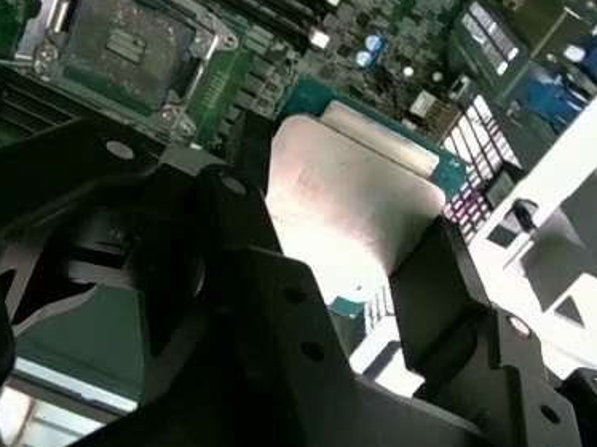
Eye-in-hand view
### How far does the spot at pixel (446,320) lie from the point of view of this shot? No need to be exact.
5 inches

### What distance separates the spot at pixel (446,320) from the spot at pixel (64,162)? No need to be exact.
3 inches

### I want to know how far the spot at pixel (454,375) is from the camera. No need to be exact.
5 inches

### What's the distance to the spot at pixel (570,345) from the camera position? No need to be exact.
18 inches

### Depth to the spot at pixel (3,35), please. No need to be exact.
13 inches

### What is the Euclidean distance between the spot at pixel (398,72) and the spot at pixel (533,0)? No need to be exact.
4 inches

